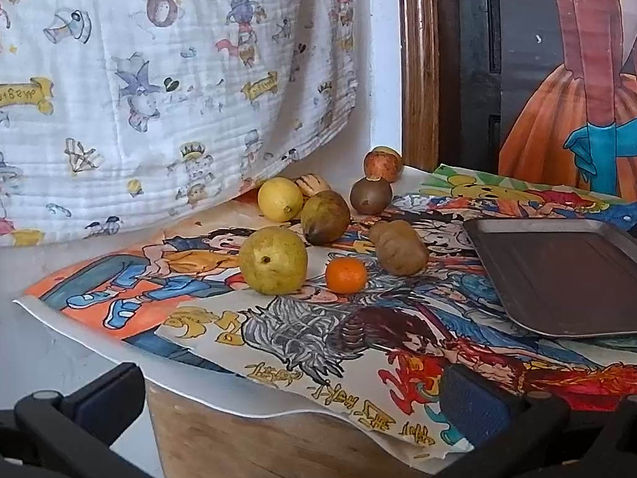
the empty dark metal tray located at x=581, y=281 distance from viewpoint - 36.8 centimeters
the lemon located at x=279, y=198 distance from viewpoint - 54.9 centimeters
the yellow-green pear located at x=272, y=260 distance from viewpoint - 33.1 centimeters
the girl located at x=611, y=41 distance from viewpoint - 77.0 centimeters
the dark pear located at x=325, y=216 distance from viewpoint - 46.4 centimeters
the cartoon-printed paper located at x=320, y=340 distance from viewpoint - 27.2 centimeters
